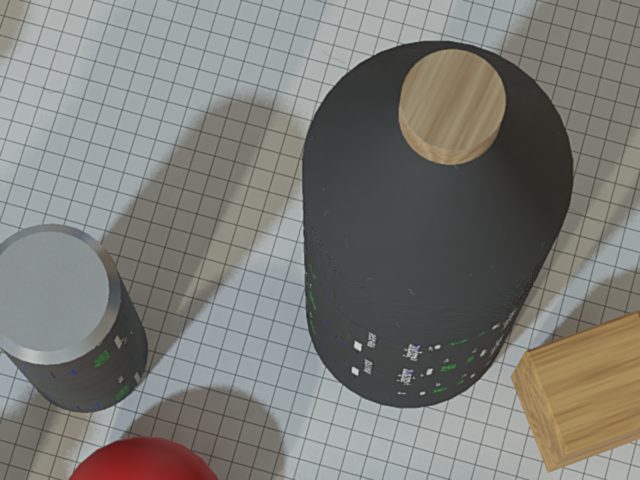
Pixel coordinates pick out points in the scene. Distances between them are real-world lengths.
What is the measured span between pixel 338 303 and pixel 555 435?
0.463ft

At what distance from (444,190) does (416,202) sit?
1.1 centimetres

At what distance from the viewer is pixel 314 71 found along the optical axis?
3.013 ft

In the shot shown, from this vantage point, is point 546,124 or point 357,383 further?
point 357,383

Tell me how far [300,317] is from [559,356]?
0.416ft

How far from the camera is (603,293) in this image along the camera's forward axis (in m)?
0.896

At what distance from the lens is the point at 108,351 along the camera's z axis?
30.81 inches

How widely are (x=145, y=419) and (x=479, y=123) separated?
0.336 meters

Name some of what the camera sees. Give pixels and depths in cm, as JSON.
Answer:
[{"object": "can", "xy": [69, 318], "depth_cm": 75.7}]

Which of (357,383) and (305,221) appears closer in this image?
(305,221)

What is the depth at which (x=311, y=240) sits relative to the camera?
69.6cm

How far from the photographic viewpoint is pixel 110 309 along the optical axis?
0.759m

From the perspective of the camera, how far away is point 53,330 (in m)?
0.756

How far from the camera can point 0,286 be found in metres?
0.760

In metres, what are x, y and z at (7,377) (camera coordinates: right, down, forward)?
(-0.134, 0.059, 0.888)

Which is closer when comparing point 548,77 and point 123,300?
point 123,300

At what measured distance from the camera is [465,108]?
591 mm

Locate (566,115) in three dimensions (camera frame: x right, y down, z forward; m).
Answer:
(0.109, -0.055, 0.914)
